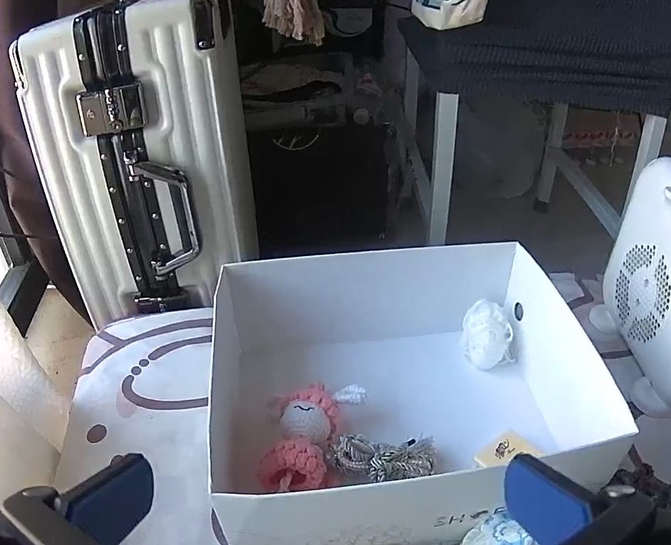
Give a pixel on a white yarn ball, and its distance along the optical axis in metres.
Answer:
[487, 334], 0.524 metres

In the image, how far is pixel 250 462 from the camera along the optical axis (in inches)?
17.45

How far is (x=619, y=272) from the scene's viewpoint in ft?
1.887

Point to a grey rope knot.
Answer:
(384,457)

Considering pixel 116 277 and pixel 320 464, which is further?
pixel 116 277

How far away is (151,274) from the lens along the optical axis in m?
0.627

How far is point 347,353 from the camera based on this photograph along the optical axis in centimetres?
56.9

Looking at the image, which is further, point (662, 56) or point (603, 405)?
point (662, 56)

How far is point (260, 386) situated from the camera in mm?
531

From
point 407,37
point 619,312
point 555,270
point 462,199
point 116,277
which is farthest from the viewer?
point 462,199

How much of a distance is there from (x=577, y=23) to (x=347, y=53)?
2.376 feet

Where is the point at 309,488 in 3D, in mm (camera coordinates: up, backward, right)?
(-170, -397, -21)

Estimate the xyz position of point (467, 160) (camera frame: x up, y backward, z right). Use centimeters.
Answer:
(26.4, -119.0, 30.3)

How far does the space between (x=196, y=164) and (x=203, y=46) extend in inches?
5.22

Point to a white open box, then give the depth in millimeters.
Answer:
[580, 357], 419 millimeters

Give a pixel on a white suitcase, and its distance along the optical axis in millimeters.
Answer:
(130, 150), 534 millimeters

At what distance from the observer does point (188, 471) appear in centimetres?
44.8

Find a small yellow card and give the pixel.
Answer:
(509,448)

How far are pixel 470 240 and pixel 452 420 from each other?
64.5 centimetres

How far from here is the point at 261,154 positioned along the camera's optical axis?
926 millimetres

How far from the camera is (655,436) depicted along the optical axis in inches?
18.04

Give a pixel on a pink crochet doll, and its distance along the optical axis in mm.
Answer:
(298,439), 430 mm

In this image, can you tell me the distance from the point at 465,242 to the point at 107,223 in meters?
0.722
